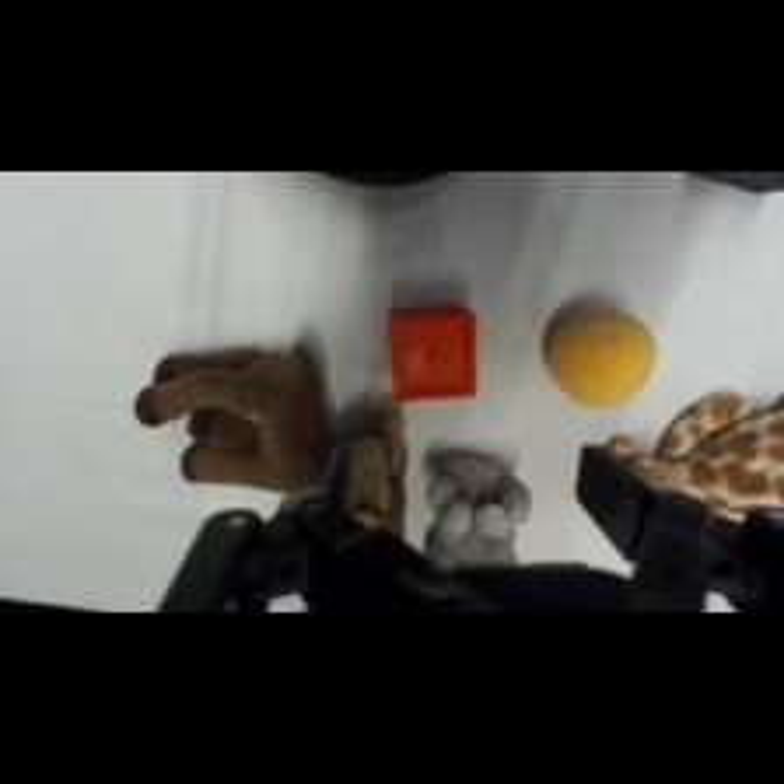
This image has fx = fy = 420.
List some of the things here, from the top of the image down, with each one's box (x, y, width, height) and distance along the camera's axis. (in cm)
1. red plastic box: [388, 304, 88, 98]; 28.0 cm
2. orange ball: [546, 312, 112, 94]; 27.8 cm
3. brown plush toy: [136, 346, 270, 190]; 30.6 cm
4. giraffe plush toy: [609, 396, 175, 122]; 32.2 cm
5. gray plush toy: [424, 455, 108, 115]; 31.5 cm

